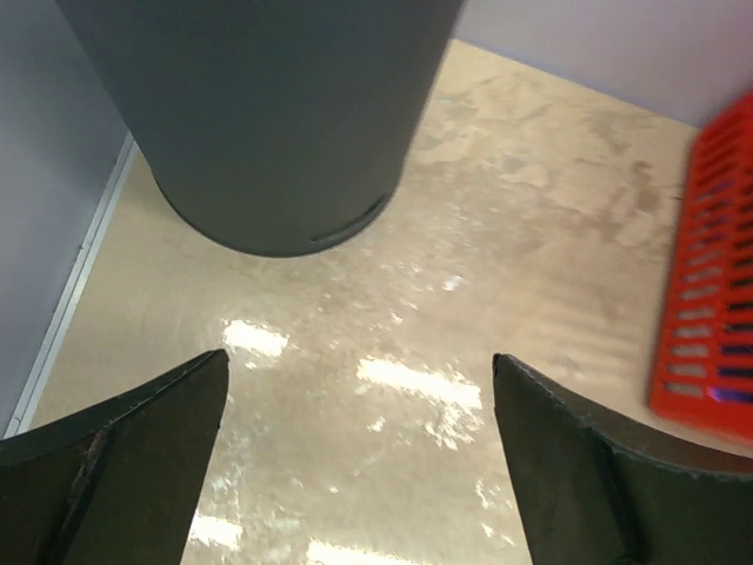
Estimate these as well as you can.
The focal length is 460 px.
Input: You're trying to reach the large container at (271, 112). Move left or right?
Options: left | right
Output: left
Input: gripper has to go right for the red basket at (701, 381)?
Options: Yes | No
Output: Yes
